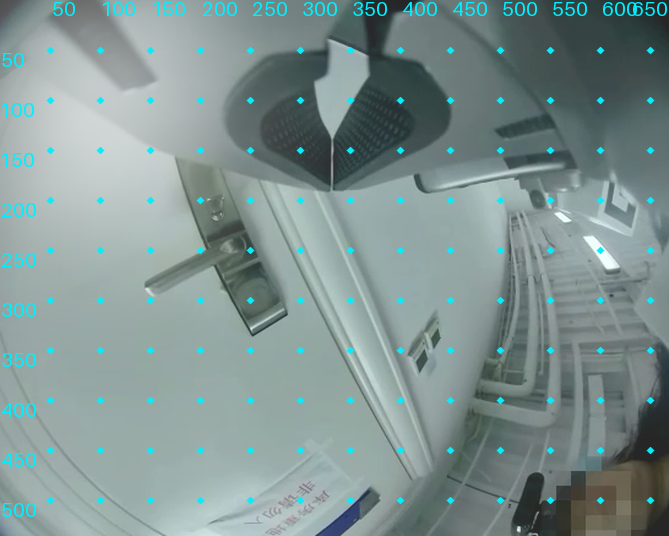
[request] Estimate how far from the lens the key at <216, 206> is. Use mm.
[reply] 259 millimeters
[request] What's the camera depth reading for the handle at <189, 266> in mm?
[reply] 182 millimeters
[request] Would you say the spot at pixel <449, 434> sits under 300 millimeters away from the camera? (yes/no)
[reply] No
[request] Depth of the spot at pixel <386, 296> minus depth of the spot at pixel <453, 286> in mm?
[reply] -268 millimeters
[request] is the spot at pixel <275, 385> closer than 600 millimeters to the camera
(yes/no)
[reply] Yes
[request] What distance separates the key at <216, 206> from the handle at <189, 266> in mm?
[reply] 125 millimeters
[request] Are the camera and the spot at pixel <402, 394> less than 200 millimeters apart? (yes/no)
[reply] No
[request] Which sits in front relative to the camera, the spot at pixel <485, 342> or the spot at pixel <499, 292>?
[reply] The spot at pixel <485, 342>
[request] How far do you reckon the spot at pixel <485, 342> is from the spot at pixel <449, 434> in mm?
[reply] 681 millimeters
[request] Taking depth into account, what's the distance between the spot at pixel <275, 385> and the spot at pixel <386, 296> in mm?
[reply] 327 millimeters
